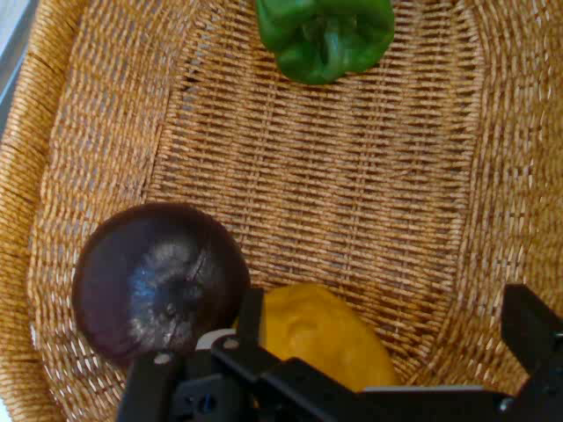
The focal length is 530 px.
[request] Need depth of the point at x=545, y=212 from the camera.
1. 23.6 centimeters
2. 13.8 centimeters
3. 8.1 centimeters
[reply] 1
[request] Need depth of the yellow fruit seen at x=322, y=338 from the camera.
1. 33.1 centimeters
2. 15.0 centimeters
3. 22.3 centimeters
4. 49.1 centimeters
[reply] 3
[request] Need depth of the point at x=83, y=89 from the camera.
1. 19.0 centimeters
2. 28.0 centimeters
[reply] 2
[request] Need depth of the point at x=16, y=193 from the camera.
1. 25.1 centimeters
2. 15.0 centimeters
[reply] 1
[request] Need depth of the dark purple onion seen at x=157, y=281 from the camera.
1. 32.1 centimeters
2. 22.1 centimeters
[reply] 2
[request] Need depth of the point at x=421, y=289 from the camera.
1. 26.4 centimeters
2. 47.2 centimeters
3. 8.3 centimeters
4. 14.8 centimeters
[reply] 1
